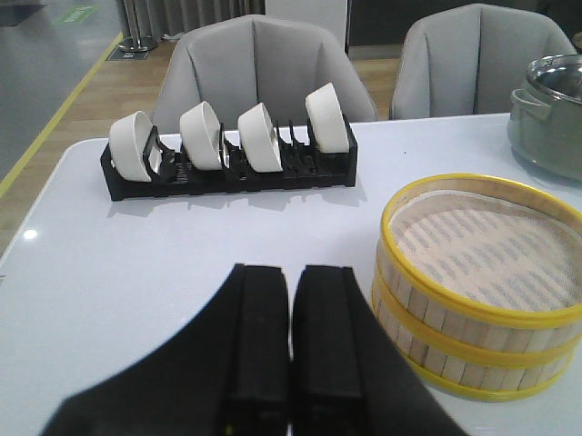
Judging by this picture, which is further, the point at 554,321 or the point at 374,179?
the point at 374,179

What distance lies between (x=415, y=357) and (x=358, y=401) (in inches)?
16.63

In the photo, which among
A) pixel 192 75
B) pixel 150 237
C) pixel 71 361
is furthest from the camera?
pixel 192 75

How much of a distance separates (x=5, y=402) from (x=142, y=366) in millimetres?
493

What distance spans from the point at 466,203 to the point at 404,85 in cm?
52.9

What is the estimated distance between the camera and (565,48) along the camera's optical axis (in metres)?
1.001

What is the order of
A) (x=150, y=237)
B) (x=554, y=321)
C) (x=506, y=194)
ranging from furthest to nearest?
(x=150, y=237) > (x=506, y=194) > (x=554, y=321)

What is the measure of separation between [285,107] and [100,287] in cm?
59.9

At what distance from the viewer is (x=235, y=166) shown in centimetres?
74.1

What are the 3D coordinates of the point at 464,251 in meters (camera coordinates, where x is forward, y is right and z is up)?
(0.473, 0.182, -0.056)

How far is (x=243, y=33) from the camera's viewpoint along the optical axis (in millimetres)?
984

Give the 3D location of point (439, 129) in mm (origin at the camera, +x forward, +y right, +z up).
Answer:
(900, 297, 138)

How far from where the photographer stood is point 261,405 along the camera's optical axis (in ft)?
0.231

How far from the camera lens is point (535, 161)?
0.748 m

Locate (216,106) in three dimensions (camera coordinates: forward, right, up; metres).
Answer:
(0.995, -0.167, 0.203)

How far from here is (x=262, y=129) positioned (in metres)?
0.678

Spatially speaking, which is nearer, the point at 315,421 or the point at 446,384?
the point at 315,421

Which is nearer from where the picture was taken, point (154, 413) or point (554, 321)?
point (154, 413)

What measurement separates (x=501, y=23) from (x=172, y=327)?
989 millimetres

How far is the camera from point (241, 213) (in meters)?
0.693

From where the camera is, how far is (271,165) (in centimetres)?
70.9

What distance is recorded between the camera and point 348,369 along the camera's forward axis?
7.7 cm

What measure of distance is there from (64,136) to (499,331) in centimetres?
265.2
